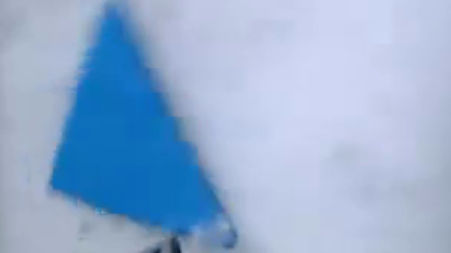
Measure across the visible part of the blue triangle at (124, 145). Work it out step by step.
Physical size ≈ 2.6 cm
Edges: (49, 181), (178, 120)
Size in the image = sqrt((178 - 49)^2 + (181 - 120)^2) = 143 px
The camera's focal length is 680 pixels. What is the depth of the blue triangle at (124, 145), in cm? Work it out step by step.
Depth = focal length * physical size / size in the image = 680 * 2.6 / 143 = 12.4 cm
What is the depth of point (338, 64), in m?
0.113
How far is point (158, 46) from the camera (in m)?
0.117
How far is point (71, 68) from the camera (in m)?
0.120
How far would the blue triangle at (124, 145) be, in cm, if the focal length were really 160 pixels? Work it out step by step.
Depth = focal length * physical size / size in the image = 160 * 2.6 / 143 = 2.9 cm
